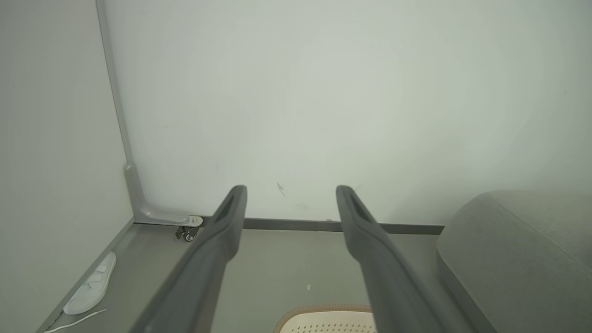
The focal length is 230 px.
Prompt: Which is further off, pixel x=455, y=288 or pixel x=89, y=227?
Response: pixel x=455, y=288

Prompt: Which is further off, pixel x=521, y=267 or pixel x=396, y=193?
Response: pixel x=396, y=193

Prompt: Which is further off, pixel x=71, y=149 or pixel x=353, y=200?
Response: pixel x=71, y=149

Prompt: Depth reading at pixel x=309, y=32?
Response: 54.0 cm

